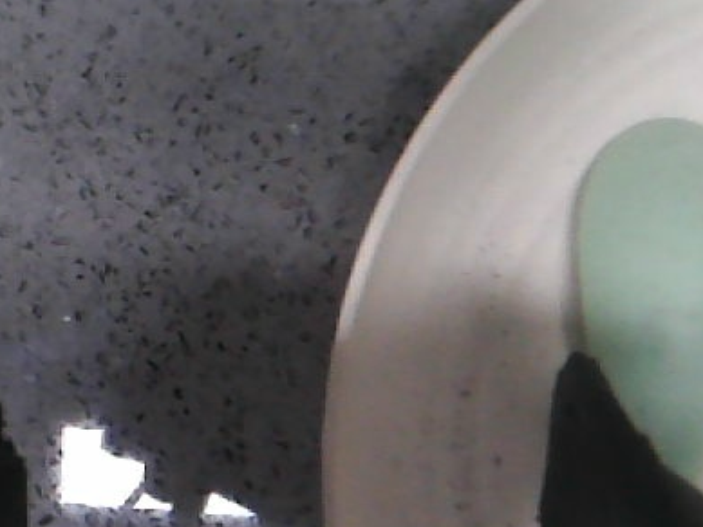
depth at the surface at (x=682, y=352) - 7 in
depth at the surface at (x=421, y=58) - 7 in
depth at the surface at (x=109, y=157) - 7 in
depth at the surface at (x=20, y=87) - 7 in
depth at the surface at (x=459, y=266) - 7 in
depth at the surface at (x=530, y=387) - 7 in
